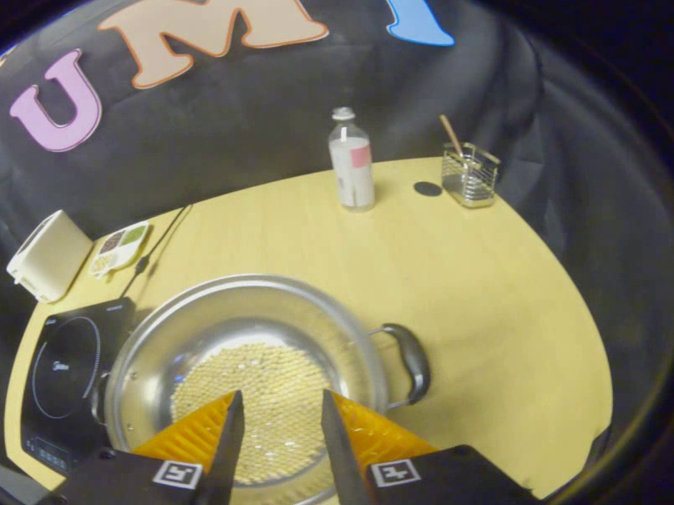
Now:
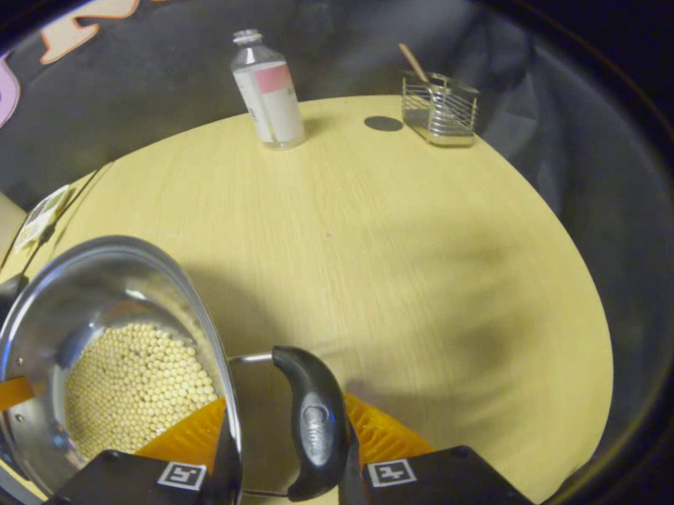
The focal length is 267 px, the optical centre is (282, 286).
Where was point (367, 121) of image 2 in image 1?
[415, 187]
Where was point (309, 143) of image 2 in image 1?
[378, 208]
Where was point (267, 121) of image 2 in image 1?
[352, 189]
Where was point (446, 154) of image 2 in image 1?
[474, 215]
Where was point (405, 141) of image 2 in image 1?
[444, 205]
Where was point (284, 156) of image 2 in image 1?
[361, 217]
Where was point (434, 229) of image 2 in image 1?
[469, 273]
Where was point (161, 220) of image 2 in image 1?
[271, 261]
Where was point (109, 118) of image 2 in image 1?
[196, 163]
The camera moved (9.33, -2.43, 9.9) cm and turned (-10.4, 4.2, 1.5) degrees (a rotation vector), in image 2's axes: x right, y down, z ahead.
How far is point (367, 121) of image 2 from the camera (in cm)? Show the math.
Match in image 1: (415, 187)
Lens distortion: too large to triangulate
Depth ~ 30.2 cm
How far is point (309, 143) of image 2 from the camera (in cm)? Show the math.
Match in image 1: (378, 208)
Lens distortion: too large to triangulate
Depth ~ 29.4 cm
